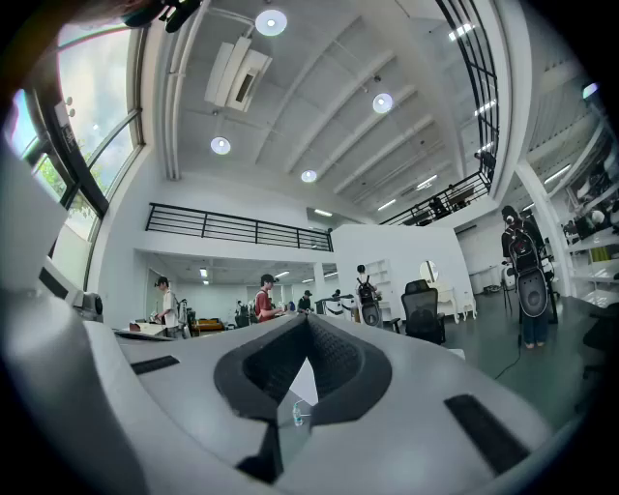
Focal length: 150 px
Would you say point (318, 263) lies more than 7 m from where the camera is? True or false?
false
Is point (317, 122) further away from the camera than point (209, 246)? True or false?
true
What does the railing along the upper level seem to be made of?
Black-painted metal
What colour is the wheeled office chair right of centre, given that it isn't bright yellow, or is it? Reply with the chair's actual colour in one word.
Black
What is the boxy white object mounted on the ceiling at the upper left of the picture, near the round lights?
It looks like a ceiling-mounted air conditioning unit.
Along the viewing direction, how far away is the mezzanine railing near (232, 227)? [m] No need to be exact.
I'd say 3.7 m.
